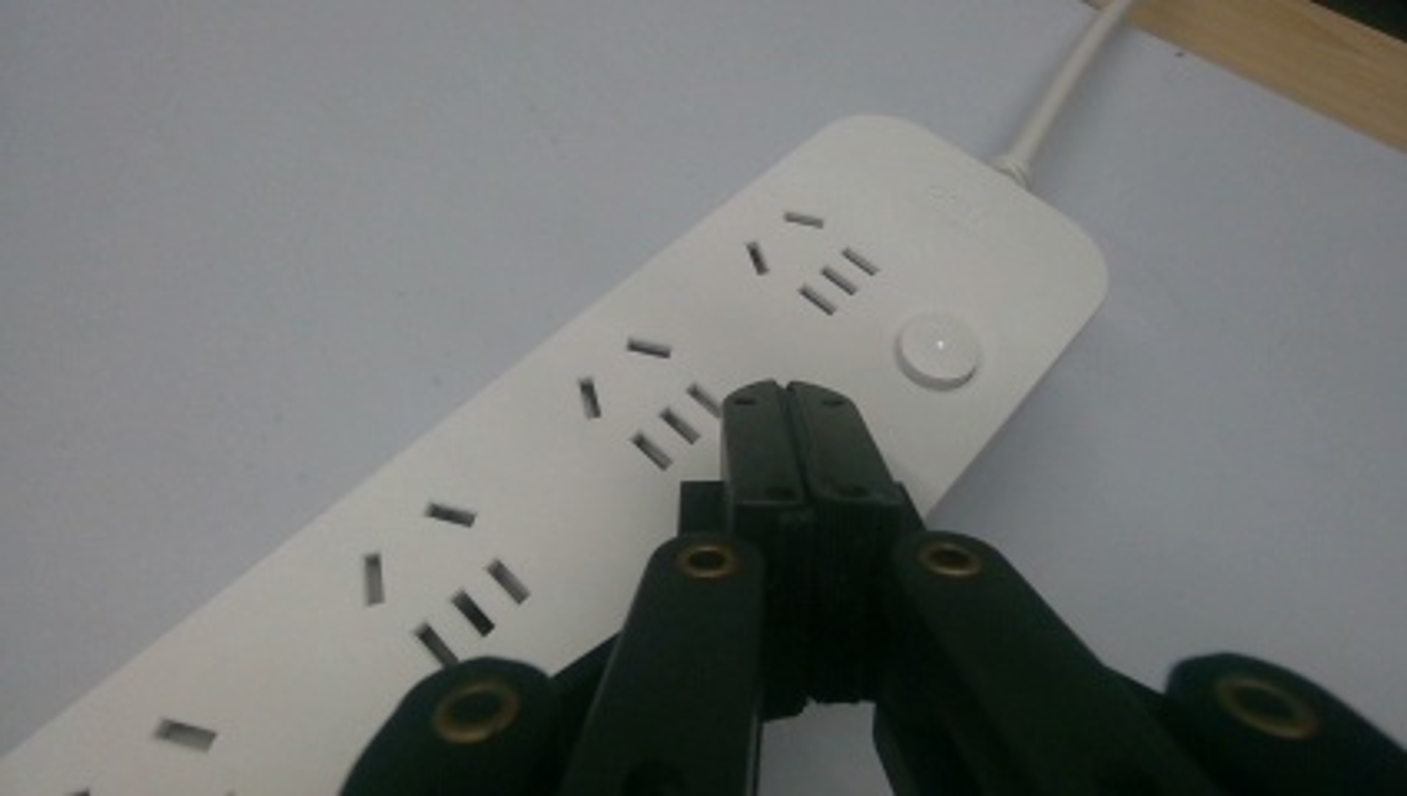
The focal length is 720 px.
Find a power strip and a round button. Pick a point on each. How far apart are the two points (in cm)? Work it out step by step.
Power strip: pixel (887, 280), depth ≈ 13.4 cm
Round button: pixel (940, 353), depth ≈ 12.5 cm
Offset across the image ≈ 1.6 cm
Depth offset = 13.4 - 12.5 = 0.9 cm
Straight-line distance = √(offset across the image² + depth offset²) = √(1.6² + 0.9²) = 1.8 cm
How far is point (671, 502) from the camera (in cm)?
11.0
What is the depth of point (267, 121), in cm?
19.0
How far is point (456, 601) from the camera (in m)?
0.103
